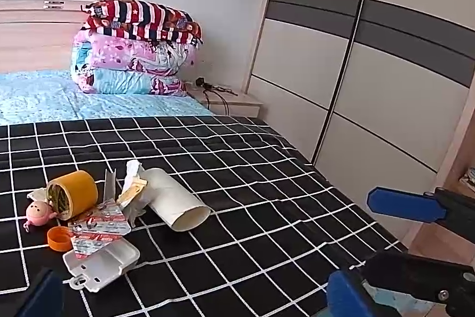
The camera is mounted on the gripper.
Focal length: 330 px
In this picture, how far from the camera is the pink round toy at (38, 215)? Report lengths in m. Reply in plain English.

The camera is separated from the pink round toy at (38, 215) by 0.320 m.

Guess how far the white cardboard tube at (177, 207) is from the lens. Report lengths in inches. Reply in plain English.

The white cardboard tube at (177, 207) appears at a camera distance of 14.4 in.

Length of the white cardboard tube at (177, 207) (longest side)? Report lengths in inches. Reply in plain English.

The actual length of the white cardboard tube at (177, 207) is close to 3.1 in.

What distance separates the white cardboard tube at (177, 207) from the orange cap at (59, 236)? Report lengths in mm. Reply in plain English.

The white cardboard tube at (177, 207) and the orange cap at (59, 236) sit about 134 mm from each other.

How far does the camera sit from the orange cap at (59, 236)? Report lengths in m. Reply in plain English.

From the viewpoint of this photo, the orange cap at (59, 236) is 0.321 m away.

